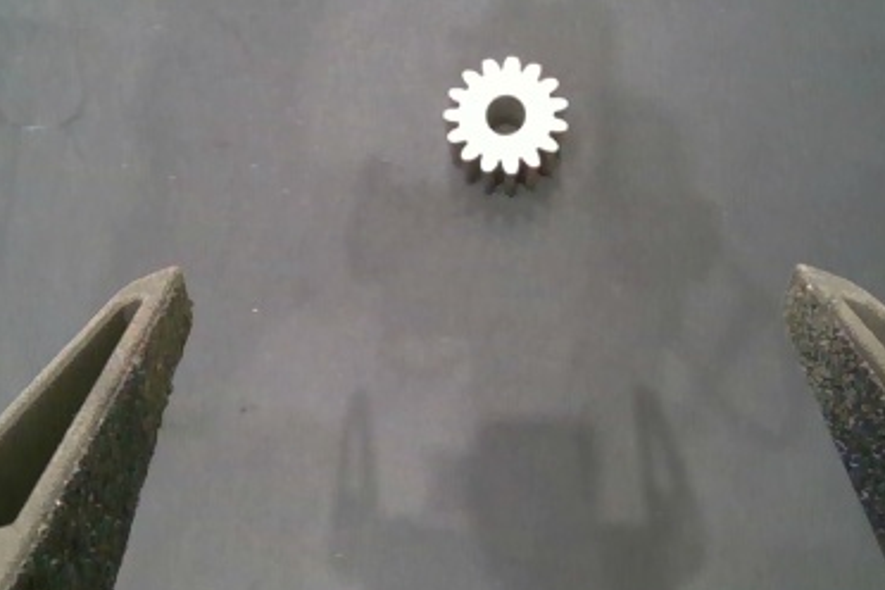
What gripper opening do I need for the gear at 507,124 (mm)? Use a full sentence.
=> Measured across, the gear at 507,124 comes to 37mm.
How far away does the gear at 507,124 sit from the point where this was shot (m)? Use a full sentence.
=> Seen from the camera, the gear at 507,124 lies at a depth of 0.283m.
